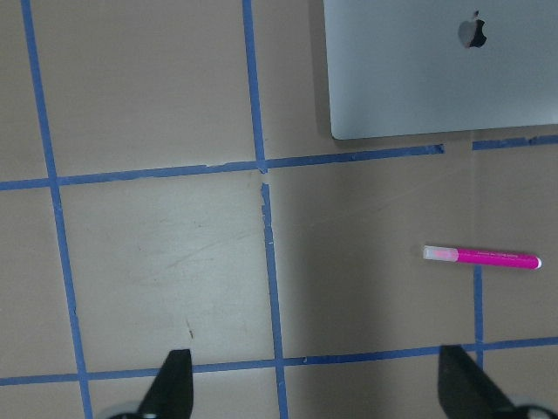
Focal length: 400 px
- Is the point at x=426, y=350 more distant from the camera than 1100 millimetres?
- no
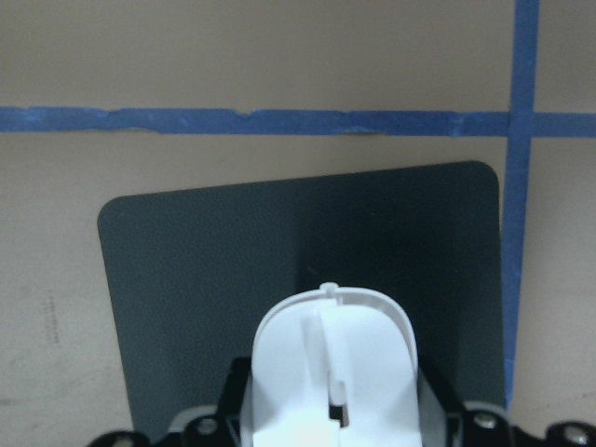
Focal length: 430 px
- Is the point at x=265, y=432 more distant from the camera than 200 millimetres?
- no
